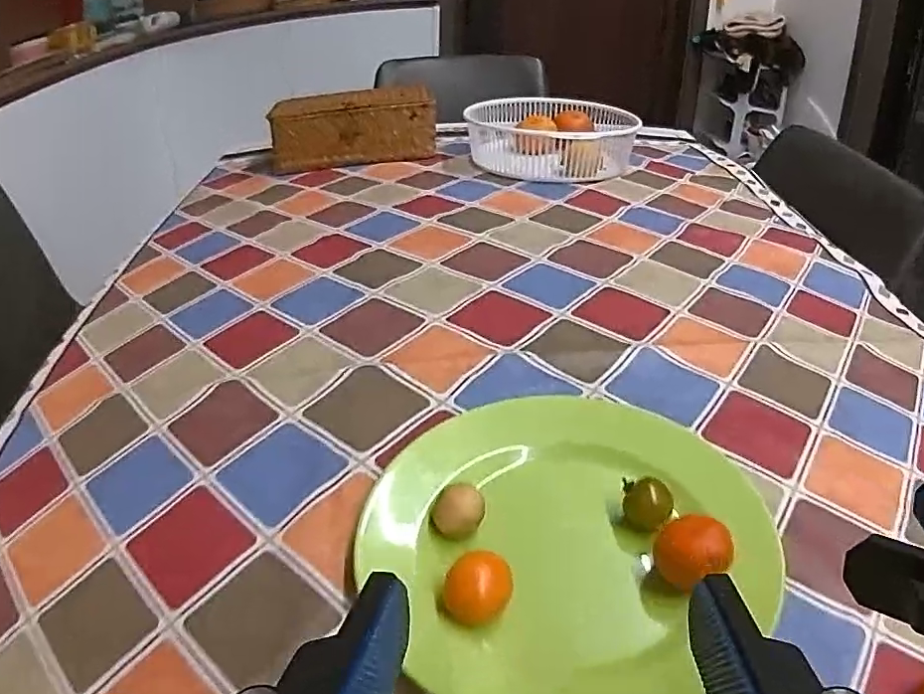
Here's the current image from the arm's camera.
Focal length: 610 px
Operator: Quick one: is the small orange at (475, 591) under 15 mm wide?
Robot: No.
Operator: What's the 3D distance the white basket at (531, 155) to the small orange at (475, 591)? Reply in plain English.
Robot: A straight line from the white basket at (531, 155) to the small orange at (475, 591) would be 680 mm long.
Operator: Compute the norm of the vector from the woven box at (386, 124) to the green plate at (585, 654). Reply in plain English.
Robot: A string stretched from the woven box at (386, 124) to the green plate at (585, 654) would measure 812 mm.
